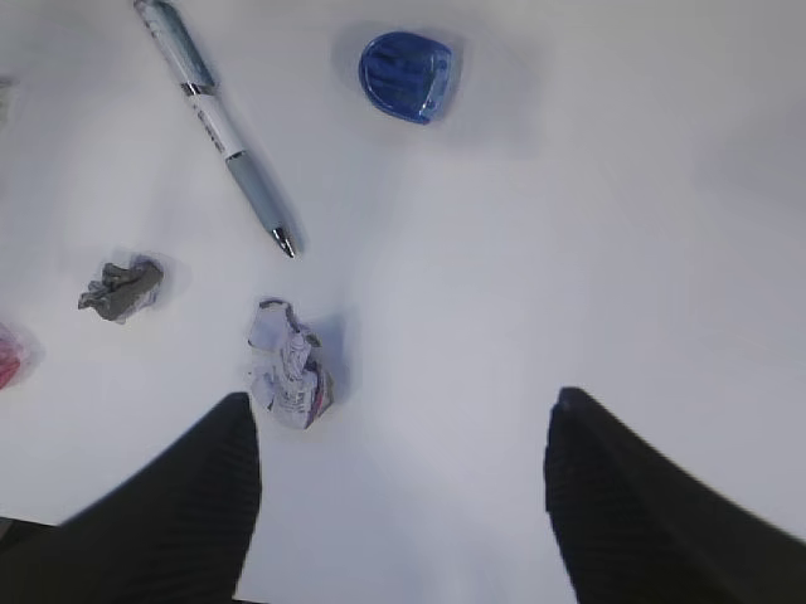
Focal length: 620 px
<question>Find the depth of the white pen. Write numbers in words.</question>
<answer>Twenty-nine centimetres.</answer>
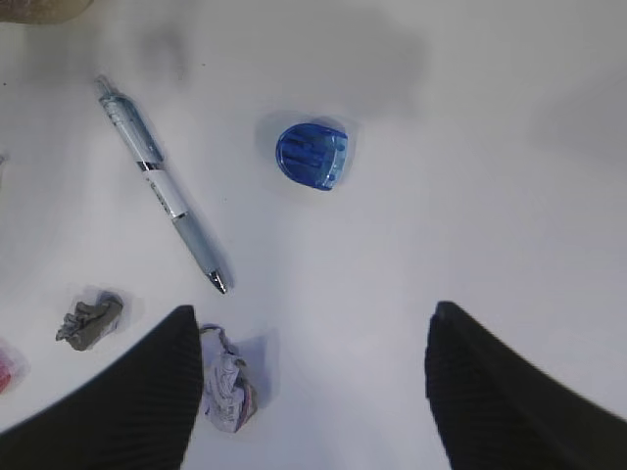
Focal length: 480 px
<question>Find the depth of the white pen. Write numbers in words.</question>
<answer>Twenty-nine centimetres.</answer>
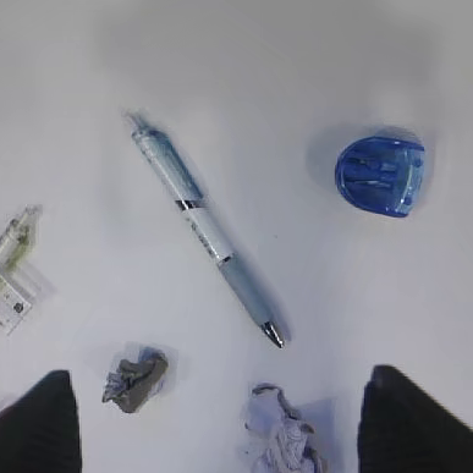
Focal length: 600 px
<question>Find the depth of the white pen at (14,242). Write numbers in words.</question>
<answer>Thirty-five centimetres.</answer>
